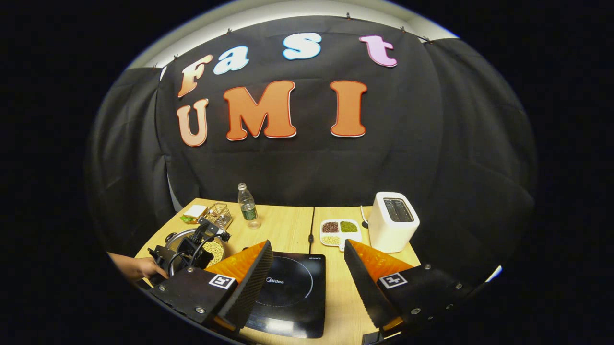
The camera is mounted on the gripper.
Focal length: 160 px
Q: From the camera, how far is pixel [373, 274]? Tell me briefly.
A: Estimated at 7.8 cm.
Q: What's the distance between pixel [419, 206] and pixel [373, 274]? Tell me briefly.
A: 94.0 cm or so.
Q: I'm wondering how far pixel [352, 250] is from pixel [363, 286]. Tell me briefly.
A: Straight line: 4.6 cm.
